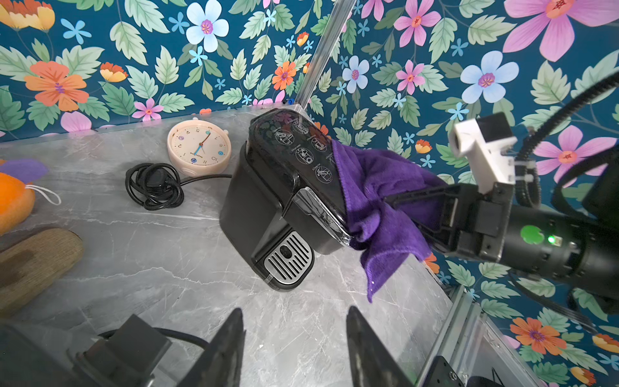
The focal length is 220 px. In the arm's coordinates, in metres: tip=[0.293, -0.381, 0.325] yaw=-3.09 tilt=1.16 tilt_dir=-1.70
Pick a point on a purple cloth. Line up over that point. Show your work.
Purple cloth: pixel (378, 200)
Spot straight below the gripper: (219, 356)
Gap right in the picture ≈ 0.117 m
Gap up in the picture ≈ 0.124 m
Picture right, in the arm's axes = (cos(yaw), sin(yaw)) = (cos(-3.09), sin(-3.09)) = (-0.999, -0.052)
Picture up, in the arm's axes = (-sin(yaw), cos(yaw)) = (0.052, -0.999)
Move = gap right · picture right + gap up · picture up = 0.117 · (-0.999, -0.052) + 0.124 · (0.052, -0.999) = (-0.110, -0.130) m
Goal = tip + move = (0.293, -0.381) + (-0.110, -0.130) = (0.183, -0.511) m
Distance to move = √((-0.110)² + (-0.130)²) = 0.170 m
Already lined up (within 0.02 m)? 0.170 ≥ 0.02, so no
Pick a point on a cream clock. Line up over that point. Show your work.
Cream clock: pixel (199, 149)
Spot straight below the gripper: (219, 356)
Gap right in the picture ≈ -0.118 m
Gap up in the picture ≈ 0.333 m
Picture right, in the arm's axes = (cos(yaw), sin(yaw)) = (cos(-3.09), sin(-3.09)) = (-0.999, -0.052)
Picture up, in the arm's axes = (-sin(yaw), cos(yaw)) = (0.052, -0.999)
Move = gap right · picture right + gap up · picture up = -0.118 · (-0.999, -0.052) + 0.333 · (0.052, -0.999) = (0.135, -0.327) m
Goal = tip + move = (0.293, -0.381) + (0.135, -0.327) = (0.428, -0.708) m
Distance to move = √(0.135² + (-0.327)²) = 0.354 m
Already lined up (within 0.02 m)? 0.354 ≥ 0.02, so no
